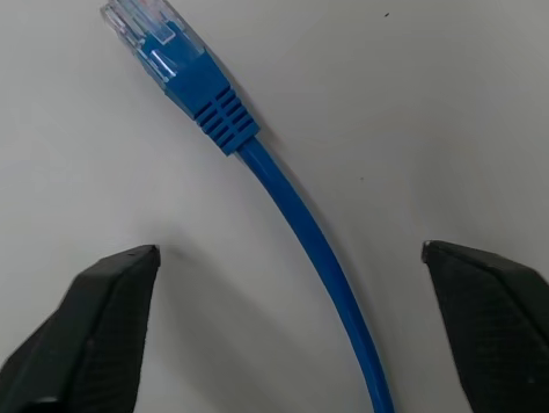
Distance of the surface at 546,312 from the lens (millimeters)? 69mm.
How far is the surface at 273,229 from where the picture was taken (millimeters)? 111mm.
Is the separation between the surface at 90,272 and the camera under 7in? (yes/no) Yes.
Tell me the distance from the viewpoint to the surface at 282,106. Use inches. 4.2in.
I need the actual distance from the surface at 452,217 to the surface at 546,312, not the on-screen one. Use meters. 0.045m.
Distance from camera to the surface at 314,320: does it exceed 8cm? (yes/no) Yes.
